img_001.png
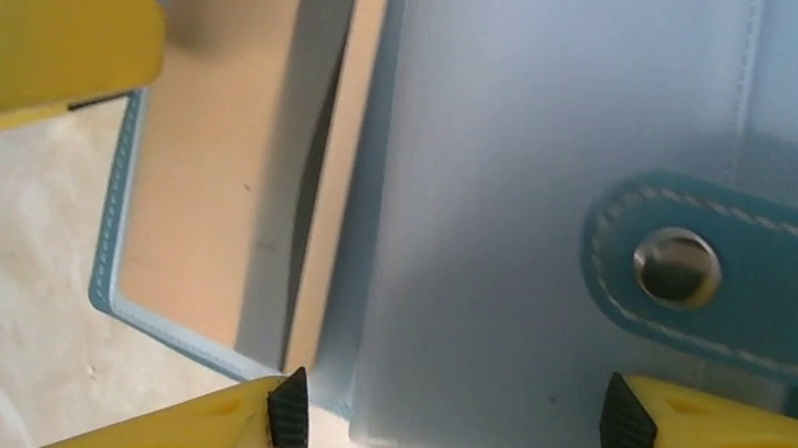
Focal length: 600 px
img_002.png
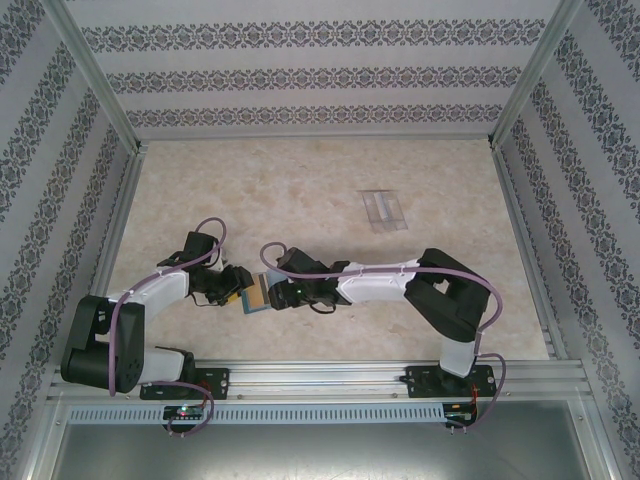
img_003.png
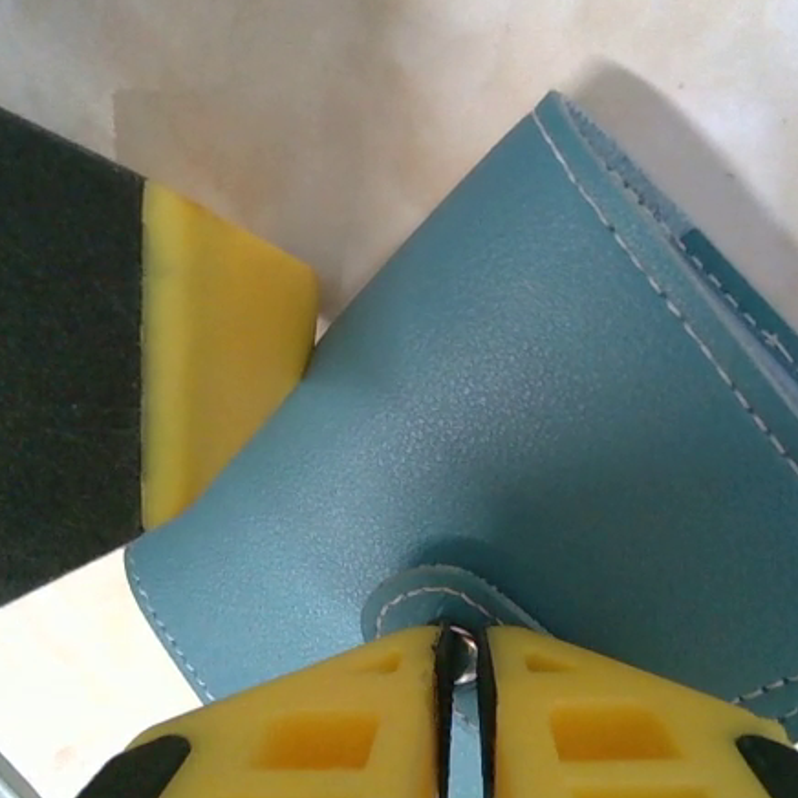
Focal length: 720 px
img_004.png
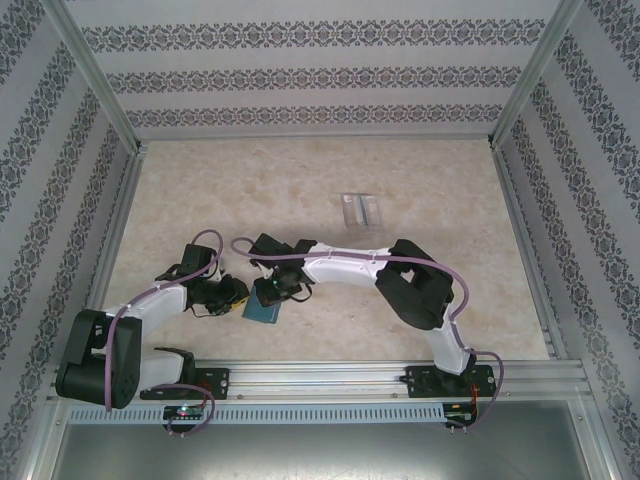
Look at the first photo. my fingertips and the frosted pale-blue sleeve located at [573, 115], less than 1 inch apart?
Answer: nope
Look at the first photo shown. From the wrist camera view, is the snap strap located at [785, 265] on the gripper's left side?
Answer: nope
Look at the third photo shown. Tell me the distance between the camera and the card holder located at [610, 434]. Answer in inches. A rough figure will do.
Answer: approximately 3 inches
